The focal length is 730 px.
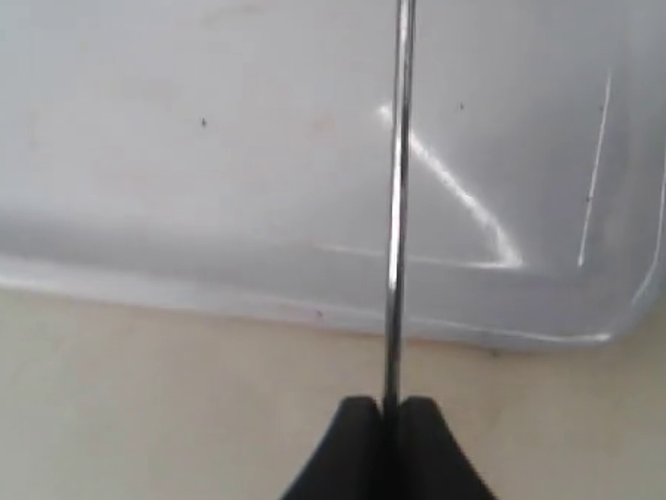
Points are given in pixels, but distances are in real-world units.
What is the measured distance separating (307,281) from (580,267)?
74 millimetres

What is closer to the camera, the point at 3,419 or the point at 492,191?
the point at 3,419

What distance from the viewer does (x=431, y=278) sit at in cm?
18.1

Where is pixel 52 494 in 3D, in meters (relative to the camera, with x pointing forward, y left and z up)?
(0.164, 0.061, -0.053)

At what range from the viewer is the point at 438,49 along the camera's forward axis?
0.188 m

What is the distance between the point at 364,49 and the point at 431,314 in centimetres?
6.8

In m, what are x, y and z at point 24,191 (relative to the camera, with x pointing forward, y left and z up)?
(0.166, 0.067, 0.013)

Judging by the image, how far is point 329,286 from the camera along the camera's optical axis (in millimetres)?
173

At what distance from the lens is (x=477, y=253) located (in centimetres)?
18.5

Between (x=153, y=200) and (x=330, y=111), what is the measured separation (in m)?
0.048

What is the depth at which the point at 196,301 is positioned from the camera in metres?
0.164

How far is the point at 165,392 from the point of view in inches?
6.68

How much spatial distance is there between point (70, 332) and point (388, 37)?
0.104 m

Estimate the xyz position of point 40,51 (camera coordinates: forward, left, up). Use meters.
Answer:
(0.169, 0.065, 0.044)

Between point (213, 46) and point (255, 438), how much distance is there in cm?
9.3

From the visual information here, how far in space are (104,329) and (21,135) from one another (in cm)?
4.6

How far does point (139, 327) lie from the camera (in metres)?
0.170

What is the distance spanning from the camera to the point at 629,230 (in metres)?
0.192

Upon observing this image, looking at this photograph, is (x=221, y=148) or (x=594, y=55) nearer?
(x=221, y=148)

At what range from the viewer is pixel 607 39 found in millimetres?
198
